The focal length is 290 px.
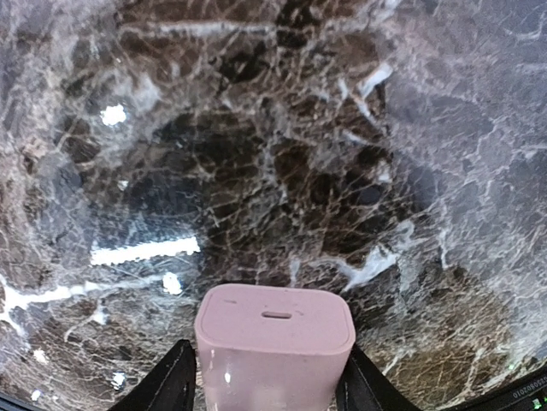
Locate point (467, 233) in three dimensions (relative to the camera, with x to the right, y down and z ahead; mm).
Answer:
(66, 9, 80)

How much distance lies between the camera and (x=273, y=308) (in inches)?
3.13

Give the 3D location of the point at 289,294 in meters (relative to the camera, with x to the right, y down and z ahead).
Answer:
(0.007, 0.027, 0.086)

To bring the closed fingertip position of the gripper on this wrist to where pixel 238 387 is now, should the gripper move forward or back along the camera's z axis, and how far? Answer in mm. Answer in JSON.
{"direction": "back", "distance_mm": 22}

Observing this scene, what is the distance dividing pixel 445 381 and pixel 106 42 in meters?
0.190

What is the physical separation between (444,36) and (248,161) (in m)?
0.066

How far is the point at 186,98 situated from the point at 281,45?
28 millimetres

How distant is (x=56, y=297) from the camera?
0.327 feet

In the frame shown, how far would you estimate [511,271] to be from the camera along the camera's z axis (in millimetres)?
84

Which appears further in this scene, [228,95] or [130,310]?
[130,310]

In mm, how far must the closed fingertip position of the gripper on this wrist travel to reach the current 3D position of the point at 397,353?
52

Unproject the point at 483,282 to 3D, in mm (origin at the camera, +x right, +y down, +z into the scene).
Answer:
(81, 29, 86)

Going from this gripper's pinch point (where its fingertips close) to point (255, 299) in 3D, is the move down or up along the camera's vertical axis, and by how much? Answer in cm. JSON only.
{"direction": "up", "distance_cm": 2.5}

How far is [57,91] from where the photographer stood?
72mm

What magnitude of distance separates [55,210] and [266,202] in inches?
2.93

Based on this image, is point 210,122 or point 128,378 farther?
point 128,378

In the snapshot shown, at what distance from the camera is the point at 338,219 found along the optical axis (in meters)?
0.081

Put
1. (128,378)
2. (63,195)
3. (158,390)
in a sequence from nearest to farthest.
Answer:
(158,390), (63,195), (128,378)

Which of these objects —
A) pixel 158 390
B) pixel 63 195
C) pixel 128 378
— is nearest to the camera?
pixel 158 390

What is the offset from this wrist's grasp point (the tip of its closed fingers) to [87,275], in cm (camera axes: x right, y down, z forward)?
(-6.7, -2.6, 0.0)

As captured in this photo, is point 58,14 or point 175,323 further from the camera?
point 175,323

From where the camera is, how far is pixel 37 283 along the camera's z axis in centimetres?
9.8

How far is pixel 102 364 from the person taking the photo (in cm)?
11.2

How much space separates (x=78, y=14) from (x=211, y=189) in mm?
70

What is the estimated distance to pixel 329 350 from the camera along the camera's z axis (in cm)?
6.8

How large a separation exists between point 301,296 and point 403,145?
0.173ft

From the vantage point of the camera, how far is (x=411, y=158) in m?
0.074
